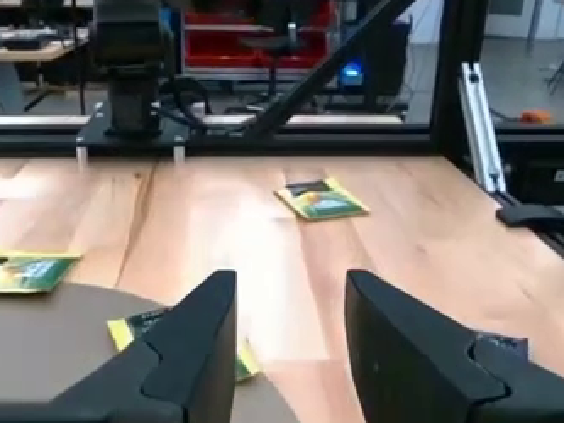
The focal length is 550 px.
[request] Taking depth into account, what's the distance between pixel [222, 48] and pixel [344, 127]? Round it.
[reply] A string stretched from pixel [222, 48] to pixel [344, 127] would measure 129 in.
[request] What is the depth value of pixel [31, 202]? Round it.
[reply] From where the picture was taken, pixel [31, 202] is about 19 in away.
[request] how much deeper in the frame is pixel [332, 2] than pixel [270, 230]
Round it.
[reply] Pixel [332, 2] sits deeper in the scene than pixel [270, 230], by 126 in.
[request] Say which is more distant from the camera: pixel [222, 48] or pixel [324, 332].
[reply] In terms of distance to the camera, between pixel [222, 48] and pixel [324, 332] the larger belongs to pixel [222, 48].
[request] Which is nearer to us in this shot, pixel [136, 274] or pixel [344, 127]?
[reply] Between pixel [136, 274] and pixel [344, 127], the one closer to the camera is pixel [136, 274].
